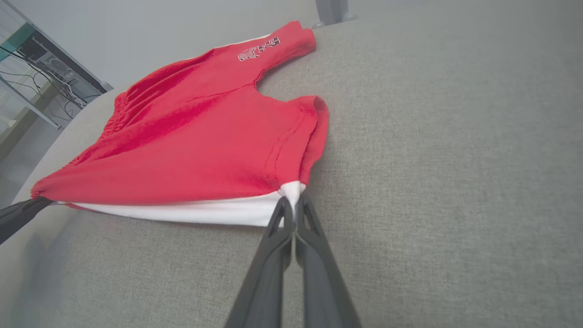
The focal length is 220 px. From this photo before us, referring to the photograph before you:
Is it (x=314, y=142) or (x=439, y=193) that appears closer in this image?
(x=439, y=193)

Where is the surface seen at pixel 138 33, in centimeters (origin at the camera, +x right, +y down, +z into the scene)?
(-47.8, -40.0, 69.3)

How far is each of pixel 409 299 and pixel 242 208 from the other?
0.391 feet

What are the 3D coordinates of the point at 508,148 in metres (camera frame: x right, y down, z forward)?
(0.158, -0.010, 0.160)

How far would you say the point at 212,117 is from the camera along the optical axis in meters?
0.235

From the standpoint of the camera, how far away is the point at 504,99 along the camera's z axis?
7.08 inches

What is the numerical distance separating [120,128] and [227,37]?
47.2 centimetres

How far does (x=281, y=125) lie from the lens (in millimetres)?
197

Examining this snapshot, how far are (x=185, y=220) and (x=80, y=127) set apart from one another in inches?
14.61

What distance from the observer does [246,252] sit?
16.7 centimetres

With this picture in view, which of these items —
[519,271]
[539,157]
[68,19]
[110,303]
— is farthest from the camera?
[68,19]

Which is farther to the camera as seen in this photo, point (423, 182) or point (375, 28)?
point (375, 28)

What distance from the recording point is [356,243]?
0.495 feet

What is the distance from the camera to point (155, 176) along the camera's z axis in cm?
19.8

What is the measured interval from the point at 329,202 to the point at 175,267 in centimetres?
13.3

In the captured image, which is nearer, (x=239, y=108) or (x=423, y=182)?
(x=423, y=182)

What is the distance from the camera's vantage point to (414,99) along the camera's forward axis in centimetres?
20.8

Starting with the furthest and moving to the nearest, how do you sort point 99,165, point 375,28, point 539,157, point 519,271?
point 375,28, point 99,165, point 539,157, point 519,271

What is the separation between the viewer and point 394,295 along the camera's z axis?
132 mm

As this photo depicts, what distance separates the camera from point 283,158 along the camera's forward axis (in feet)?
0.539

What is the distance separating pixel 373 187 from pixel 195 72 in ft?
1.008

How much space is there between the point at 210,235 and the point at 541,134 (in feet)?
0.862

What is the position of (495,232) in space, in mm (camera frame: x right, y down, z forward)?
(124, 43, 133)
